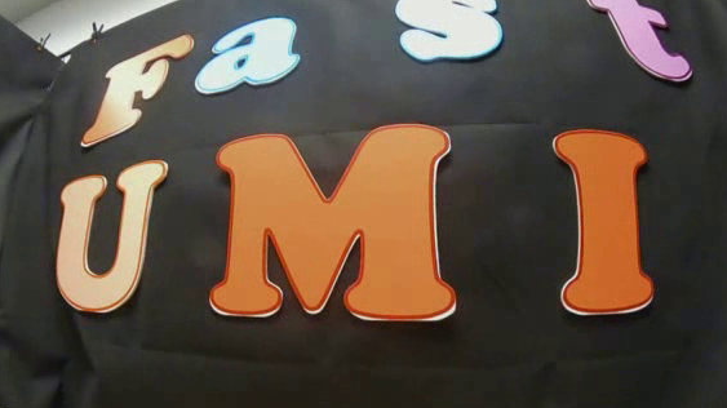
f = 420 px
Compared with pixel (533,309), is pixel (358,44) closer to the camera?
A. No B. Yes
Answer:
A
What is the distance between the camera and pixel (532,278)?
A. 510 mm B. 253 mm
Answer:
A
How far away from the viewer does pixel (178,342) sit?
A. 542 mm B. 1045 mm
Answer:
A
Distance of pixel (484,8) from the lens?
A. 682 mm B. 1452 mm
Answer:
A
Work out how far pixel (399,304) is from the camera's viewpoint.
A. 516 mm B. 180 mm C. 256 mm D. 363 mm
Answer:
A
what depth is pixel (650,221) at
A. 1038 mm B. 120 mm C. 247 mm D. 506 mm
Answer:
D
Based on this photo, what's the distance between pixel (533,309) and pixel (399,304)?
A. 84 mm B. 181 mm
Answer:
B
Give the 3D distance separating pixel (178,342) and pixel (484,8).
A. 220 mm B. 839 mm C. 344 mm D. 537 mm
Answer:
B
